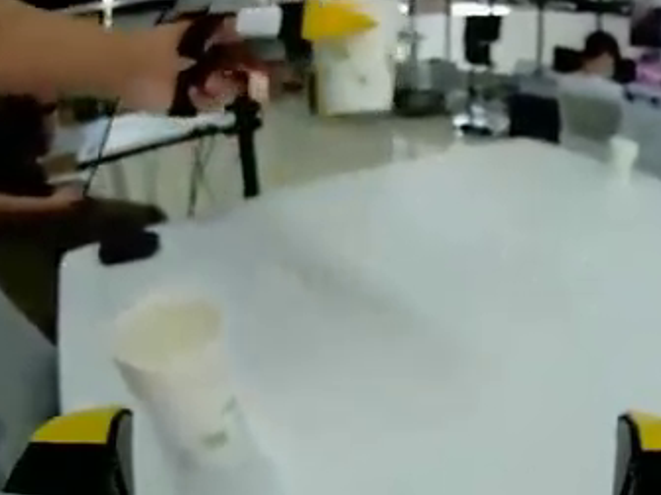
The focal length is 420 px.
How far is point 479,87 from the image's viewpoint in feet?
16.848

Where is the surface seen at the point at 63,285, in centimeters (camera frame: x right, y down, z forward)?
(-37.2, 5.5, 49.5)

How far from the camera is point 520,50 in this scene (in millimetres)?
5053

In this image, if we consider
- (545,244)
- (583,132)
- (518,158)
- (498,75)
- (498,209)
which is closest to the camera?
(545,244)

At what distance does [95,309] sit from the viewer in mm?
444

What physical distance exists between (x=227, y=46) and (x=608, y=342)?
1.486ft

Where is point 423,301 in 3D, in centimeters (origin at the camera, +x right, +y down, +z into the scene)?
(10.0, 5.9, 43.9)

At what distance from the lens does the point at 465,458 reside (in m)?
0.257

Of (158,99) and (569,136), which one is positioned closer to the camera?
(158,99)

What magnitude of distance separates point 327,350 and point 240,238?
27.8cm

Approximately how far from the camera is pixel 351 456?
270 millimetres

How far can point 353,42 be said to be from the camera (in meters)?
0.261

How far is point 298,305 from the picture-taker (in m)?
0.445

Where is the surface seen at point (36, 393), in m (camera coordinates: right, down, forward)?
(-0.289, 0.142, 0.314)

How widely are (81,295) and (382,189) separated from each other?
537mm

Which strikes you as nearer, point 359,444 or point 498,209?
point 359,444

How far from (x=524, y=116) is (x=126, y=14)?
228.91 inches

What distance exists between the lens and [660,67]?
2046 millimetres

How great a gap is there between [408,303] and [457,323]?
59mm

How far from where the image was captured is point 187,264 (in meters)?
0.539

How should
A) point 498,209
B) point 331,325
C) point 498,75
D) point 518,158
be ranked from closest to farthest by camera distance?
point 331,325 → point 498,209 → point 518,158 → point 498,75

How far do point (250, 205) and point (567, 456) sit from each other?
0.615 m

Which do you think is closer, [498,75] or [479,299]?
[479,299]
